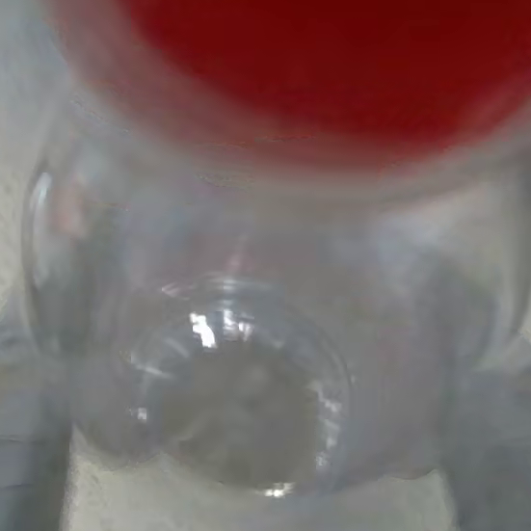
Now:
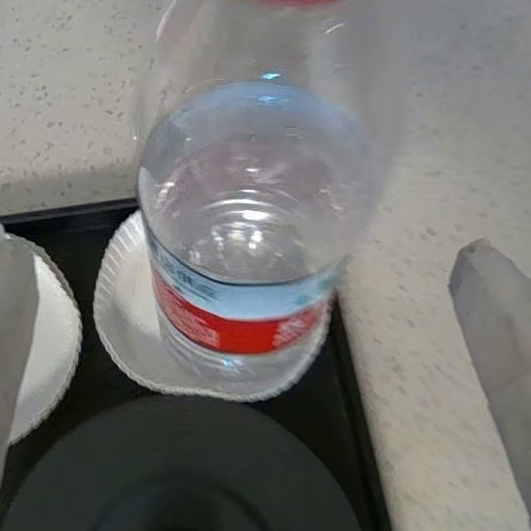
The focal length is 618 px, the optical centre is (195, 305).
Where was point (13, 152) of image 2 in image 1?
out of view
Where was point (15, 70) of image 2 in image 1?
out of view
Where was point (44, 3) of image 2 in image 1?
out of view
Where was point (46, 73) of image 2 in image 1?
out of view
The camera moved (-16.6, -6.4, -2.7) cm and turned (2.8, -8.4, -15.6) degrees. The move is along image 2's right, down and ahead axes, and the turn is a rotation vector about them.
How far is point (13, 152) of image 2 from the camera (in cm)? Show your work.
Match in image 1: out of view, so can't triangulate
Depth by eye ≈ 29.7 cm
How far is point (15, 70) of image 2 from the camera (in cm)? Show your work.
Match in image 1: out of view, so can't triangulate
Depth by eye ≈ 31.7 cm
